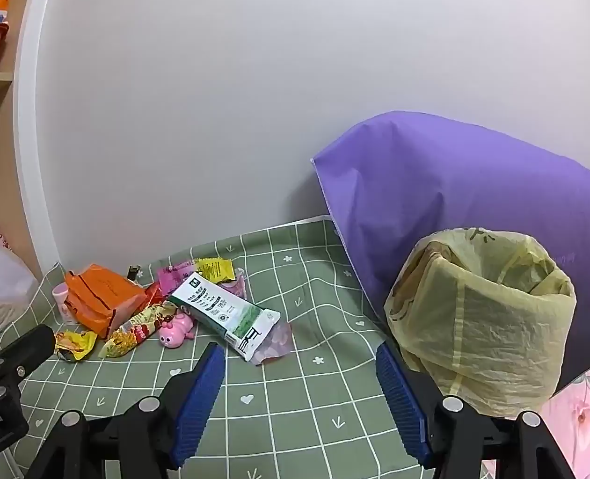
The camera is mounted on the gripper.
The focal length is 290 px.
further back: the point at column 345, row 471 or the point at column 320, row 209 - the point at column 320, row 209
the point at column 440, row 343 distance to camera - 263 millimeters
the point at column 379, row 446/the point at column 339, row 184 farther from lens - the point at column 339, row 184
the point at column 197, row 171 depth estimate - 467 millimeters
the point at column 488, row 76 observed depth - 470 millimeters
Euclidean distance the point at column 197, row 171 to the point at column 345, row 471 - 472 millimeters
